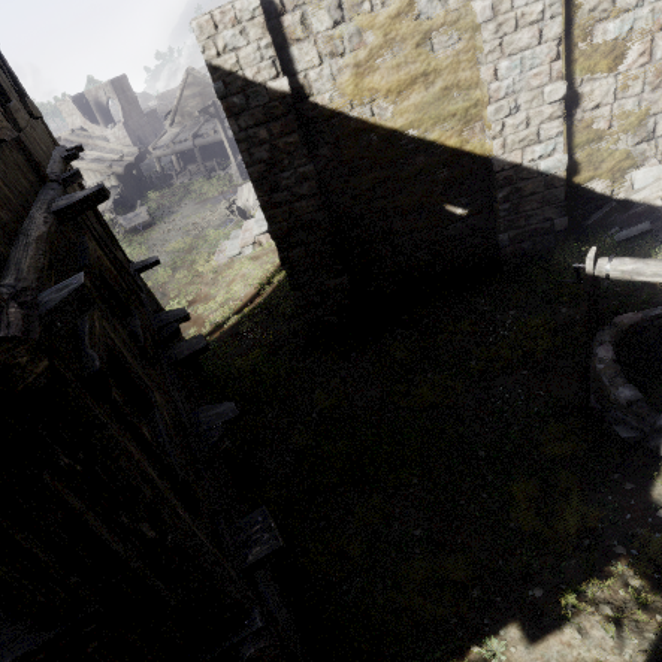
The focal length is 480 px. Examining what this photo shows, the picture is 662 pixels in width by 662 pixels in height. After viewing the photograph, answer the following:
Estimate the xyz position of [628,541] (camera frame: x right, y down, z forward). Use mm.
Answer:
(3095, 2237, 5408)

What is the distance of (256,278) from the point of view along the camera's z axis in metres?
18.0

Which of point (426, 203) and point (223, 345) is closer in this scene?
point (426, 203)

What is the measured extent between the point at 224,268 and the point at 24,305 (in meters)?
18.5

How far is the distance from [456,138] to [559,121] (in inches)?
71.2

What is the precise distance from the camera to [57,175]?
19.8 ft

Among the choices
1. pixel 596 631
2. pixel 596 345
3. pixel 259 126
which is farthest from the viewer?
pixel 259 126

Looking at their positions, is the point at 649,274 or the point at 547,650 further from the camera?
the point at 649,274

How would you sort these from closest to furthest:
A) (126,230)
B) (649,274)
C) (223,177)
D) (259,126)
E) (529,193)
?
1. (649,274)
2. (259,126)
3. (529,193)
4. (126,230)
5. (223,177)

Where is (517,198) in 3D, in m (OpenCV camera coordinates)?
(3.73, -2.72, 10.47)

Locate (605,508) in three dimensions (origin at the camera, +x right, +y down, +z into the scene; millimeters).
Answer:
(3089, 2041, 5829)

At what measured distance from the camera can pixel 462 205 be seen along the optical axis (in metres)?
10.8

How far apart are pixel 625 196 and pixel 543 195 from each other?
65.8 inches

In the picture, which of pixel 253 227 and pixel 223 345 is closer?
pixel 223 345

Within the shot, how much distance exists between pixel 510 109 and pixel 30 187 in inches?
330

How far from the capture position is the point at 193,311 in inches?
719

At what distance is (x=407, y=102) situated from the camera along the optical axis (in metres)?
9.59

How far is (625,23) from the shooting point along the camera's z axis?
9.19 m

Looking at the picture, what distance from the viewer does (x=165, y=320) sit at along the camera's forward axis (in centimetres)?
795

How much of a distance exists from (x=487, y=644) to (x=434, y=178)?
8405mm

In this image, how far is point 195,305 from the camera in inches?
739

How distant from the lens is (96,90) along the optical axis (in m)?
52.1

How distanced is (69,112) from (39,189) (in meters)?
53.9
